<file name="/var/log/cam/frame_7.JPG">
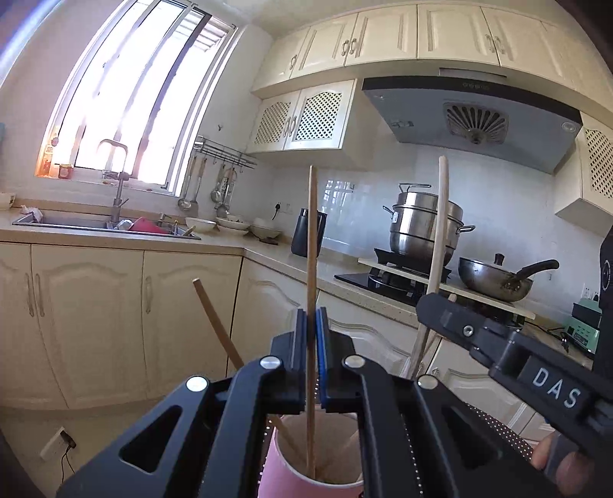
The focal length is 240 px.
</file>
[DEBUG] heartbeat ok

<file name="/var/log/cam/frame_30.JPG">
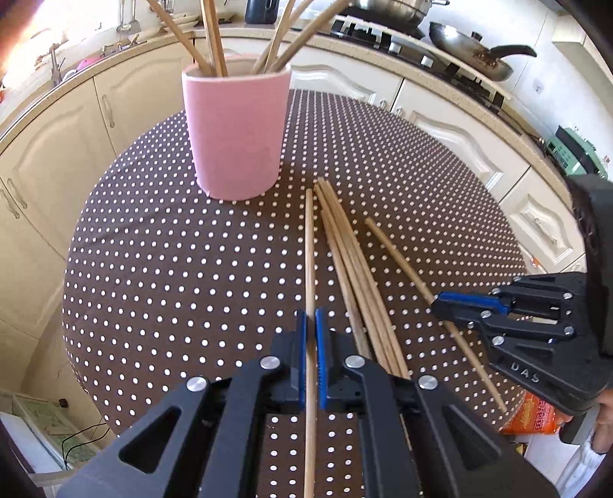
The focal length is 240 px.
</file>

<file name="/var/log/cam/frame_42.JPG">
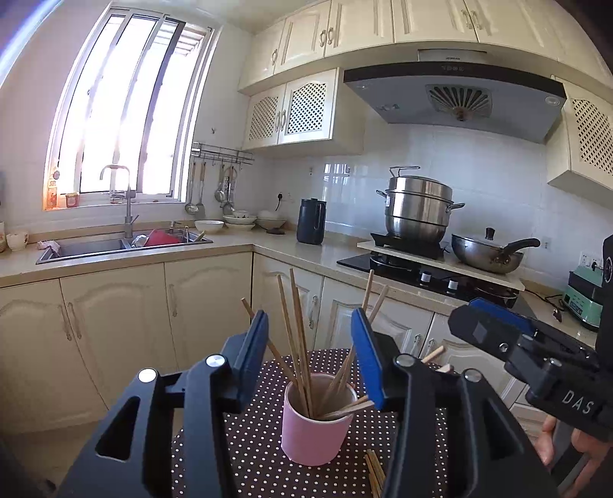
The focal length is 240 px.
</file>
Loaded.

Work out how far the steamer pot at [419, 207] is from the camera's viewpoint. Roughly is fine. 79 centimeters
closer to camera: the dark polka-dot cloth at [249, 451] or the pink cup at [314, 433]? the pink cup
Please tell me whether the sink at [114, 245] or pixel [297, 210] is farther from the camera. pixel [297, 210]
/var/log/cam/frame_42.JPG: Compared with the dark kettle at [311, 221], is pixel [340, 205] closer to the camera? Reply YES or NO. NO
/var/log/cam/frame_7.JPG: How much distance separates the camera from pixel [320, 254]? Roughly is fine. 136 centimeters
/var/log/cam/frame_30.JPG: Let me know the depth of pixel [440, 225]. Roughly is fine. 24 centimeters
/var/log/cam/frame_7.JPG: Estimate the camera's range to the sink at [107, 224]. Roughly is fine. 76 centimeters
